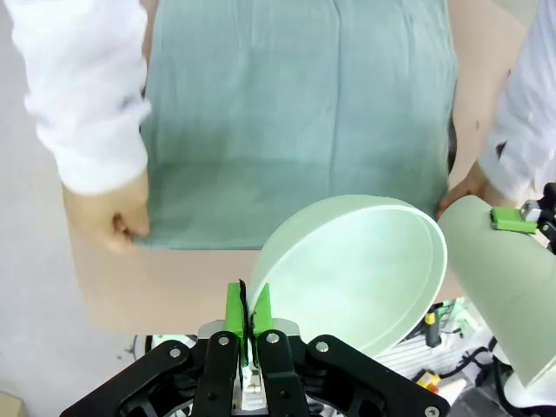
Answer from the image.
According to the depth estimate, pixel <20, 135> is 92.3 centimetres from the camera.
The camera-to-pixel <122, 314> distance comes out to 41.0 centimetres.
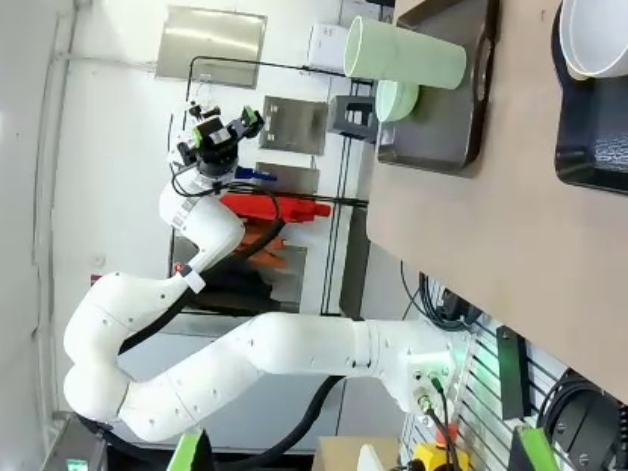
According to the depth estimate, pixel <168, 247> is 400.2 centimetres from the camera.
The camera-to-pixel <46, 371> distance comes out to 385.7 centimetres.
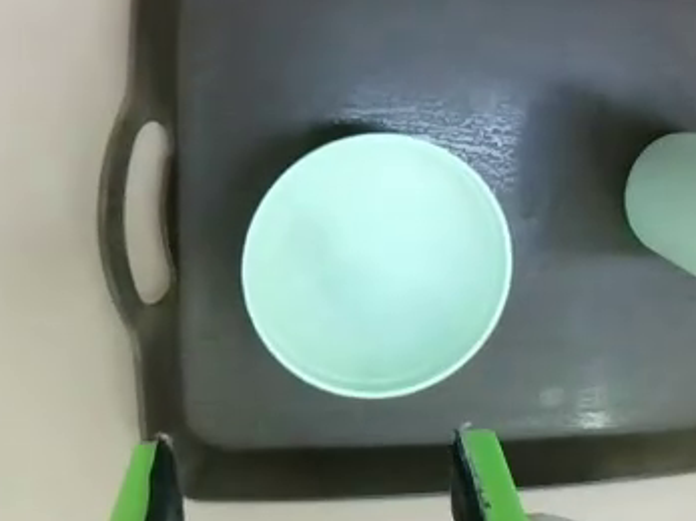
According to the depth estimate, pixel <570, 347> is 38.2 centimetres from the camera.
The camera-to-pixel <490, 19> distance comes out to 33.9 centimetres.
